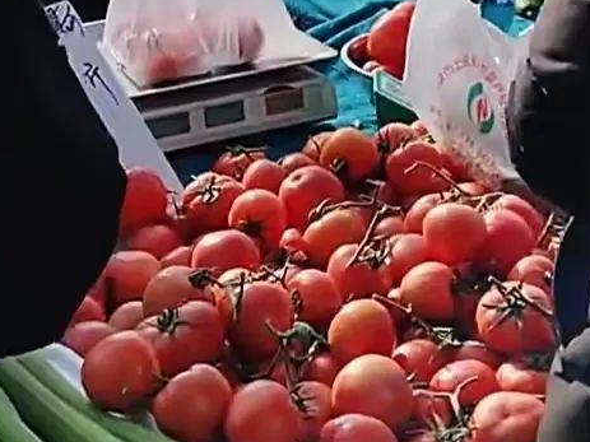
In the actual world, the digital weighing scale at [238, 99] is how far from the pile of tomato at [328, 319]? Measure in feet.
2
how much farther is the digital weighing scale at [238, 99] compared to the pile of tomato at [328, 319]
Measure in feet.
2
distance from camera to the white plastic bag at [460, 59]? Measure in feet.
12
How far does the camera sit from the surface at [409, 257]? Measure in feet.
11
